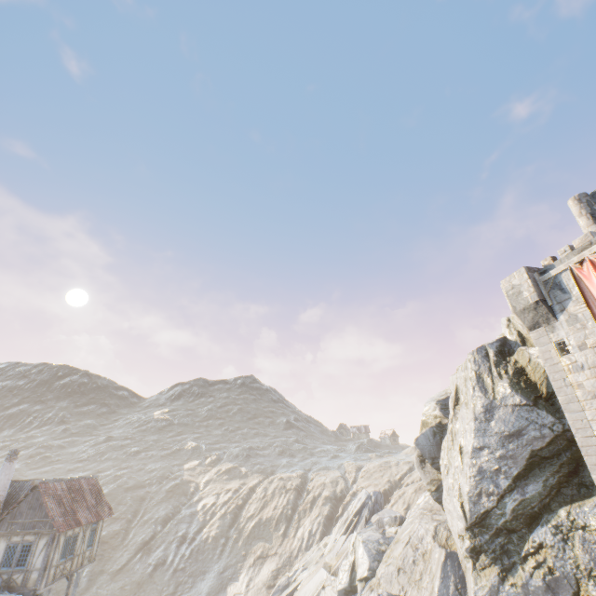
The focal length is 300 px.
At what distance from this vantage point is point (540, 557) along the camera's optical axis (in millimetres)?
13836

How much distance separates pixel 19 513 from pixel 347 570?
26105 mm

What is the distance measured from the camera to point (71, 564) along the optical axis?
21.7 metres

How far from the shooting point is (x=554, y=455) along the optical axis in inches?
581

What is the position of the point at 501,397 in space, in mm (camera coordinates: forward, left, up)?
(16875, -11522, -5616)

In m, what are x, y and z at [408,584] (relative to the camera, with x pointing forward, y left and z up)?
(21.12, -7.82, -20.30)

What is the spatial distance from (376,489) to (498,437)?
4010 cm

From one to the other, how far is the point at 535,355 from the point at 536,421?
3605 millimetres

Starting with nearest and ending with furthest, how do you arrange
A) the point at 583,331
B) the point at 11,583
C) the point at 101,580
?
the point at 583,331 → the point at 11,583 → the point at 101,580

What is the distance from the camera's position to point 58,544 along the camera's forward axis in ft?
66.8

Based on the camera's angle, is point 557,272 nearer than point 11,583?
Yes

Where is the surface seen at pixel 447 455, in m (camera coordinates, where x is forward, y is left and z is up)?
(21.17, -10.62, -11.21)

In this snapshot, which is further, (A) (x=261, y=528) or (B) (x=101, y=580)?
(A) (x=261, y=528)

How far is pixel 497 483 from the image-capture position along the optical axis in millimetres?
15797

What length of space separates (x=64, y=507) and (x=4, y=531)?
3.23m

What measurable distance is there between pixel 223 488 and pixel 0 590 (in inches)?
1746

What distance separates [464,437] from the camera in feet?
61.6

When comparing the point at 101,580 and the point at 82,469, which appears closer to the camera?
the point at 101,580

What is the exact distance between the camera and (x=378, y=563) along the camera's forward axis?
82.0 feet

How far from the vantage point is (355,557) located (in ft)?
88.2

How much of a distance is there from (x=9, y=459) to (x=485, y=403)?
3300 cm

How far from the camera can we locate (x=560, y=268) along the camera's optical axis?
13.6m

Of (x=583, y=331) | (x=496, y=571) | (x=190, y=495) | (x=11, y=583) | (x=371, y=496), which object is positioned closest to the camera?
(x=583, y=331)
